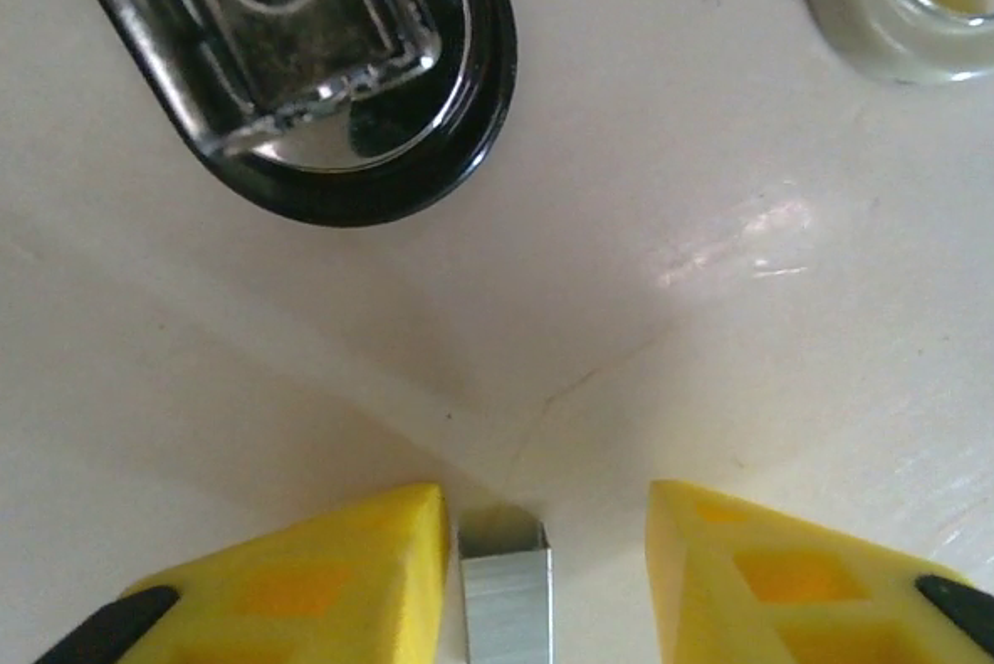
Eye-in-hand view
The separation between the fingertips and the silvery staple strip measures 1.5 cm.
